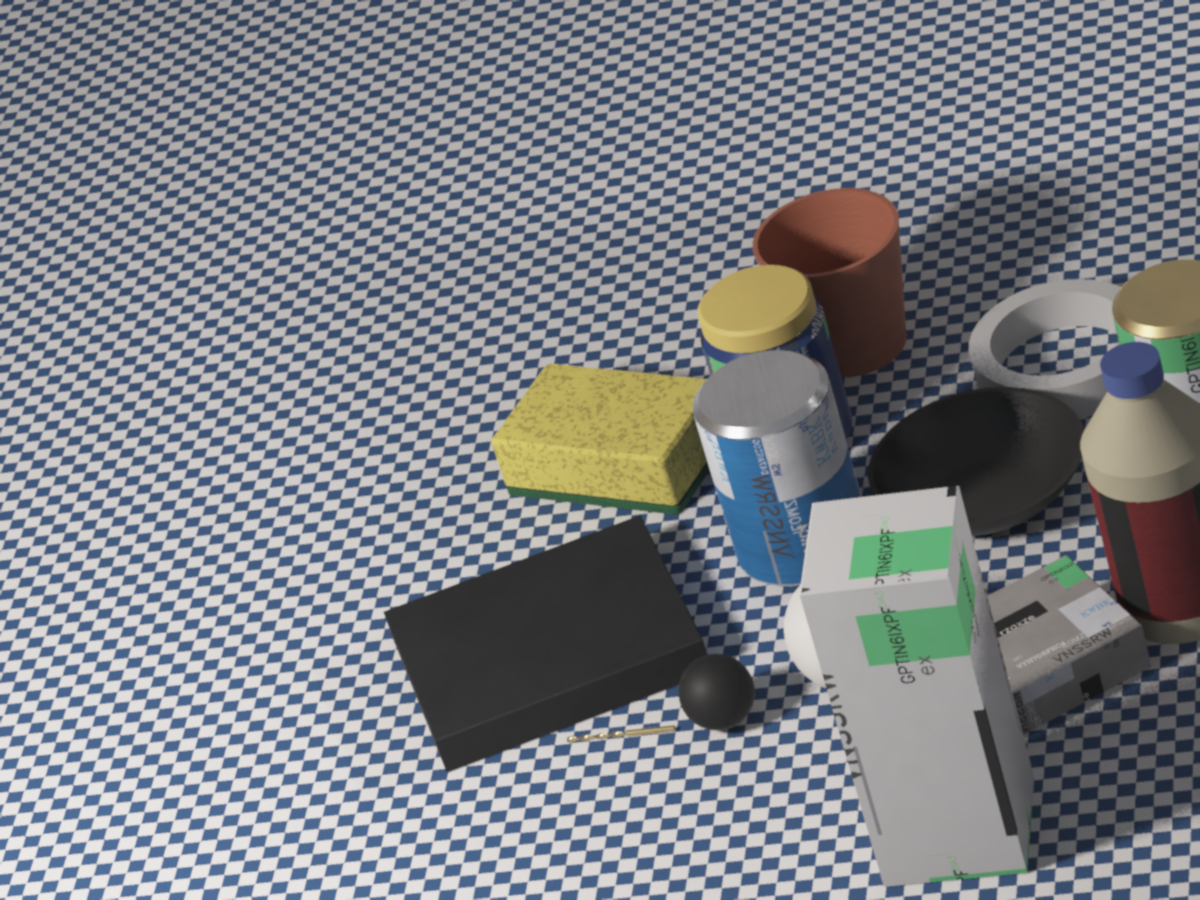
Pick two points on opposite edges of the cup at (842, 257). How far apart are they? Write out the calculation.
Physical span ≈ 10.2 cm
Endpoints: (799, 198), (905, 342)
Apparent span = √((905 − 799)² + (342 − 198)²) = 179 px
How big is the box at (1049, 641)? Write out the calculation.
Physical span ≈ 6.8 cm
Endpoints: (1005, 665), (1120, 605)
Apparent span = √((1120 − 1005)² + (665 − 605)²) = 130 px
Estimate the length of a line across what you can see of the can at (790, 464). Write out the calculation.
Physical span ≈ 7.3 cm
Endpoints: (715, 487), (847, 448)
Apparent span = √((847 − 715)² + (487 − 448)²) = 138 px
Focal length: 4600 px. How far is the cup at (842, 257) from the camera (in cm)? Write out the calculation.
Depth = focal length × physical span / apparent span = 4600 × 10.2 / 179 = 262.1 cm
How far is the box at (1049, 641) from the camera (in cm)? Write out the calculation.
Depth = focal length × physical span / apparent span = 4600 × 6.8 / 130 = 240.6 cm
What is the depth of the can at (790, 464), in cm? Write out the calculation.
Depth = focal length × physical span / apparent span = 4600 × 7.3 / 138 = 243.3 cm
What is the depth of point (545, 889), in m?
2.332
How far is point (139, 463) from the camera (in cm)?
272.2
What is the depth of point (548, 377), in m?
2.615
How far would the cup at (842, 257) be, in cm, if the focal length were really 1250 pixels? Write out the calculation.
Depth = focal length × physical span / apparent span = 1250 × 10.2 / 179 = 71.2 cm
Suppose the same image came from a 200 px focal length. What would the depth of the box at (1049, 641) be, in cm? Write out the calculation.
Depth = focal length × physical span / apparent span = 200 × 6.8 / 130 = 10.5 cm
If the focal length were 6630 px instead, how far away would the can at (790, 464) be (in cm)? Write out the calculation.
Depth = focal length × physical span / apparent span = 6630 × 7.3 / 138 = 350.7 cm
